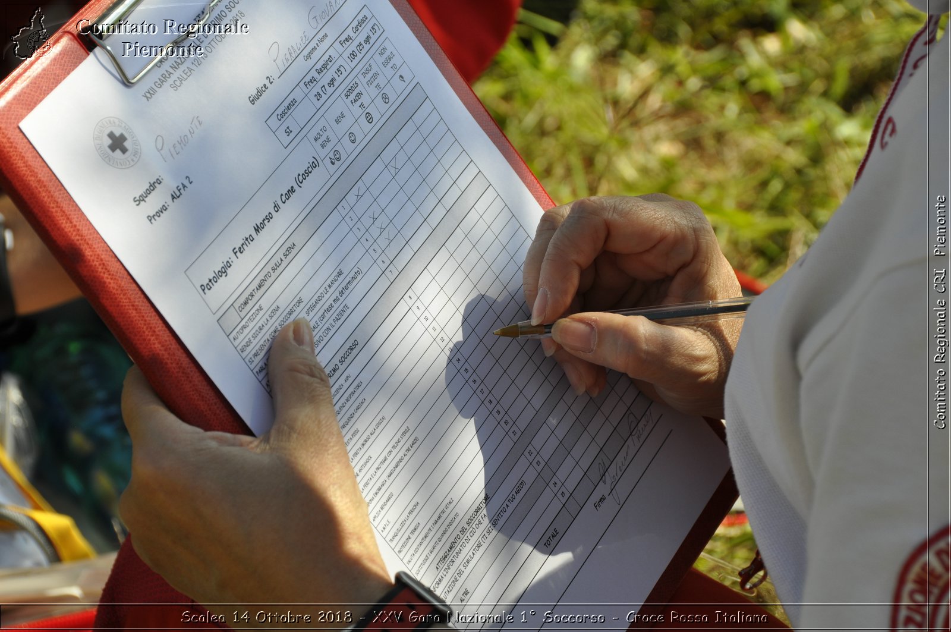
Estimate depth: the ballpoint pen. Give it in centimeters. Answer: That's 47cm.
